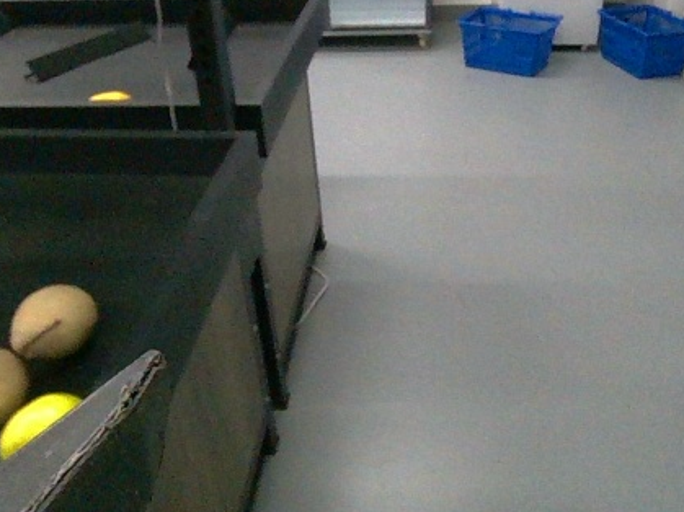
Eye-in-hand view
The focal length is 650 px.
What's the camera's distance to point (25, 473)? Use centimetres. Answer in JSON.
=> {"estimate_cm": 7.5}
Estimate how far point (59, 494) lies from point (43, 468) in the physical scene. Use centimetres. Answer in JSON.
=> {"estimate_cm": 0.4}
Is distance camera to point (146, 476) smaller than 19 cm? Answer in JSON.
=> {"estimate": true}
Give me the depth of point (43, 468). Use centimetres. Answer in JSON.
=> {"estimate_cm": 7.5}
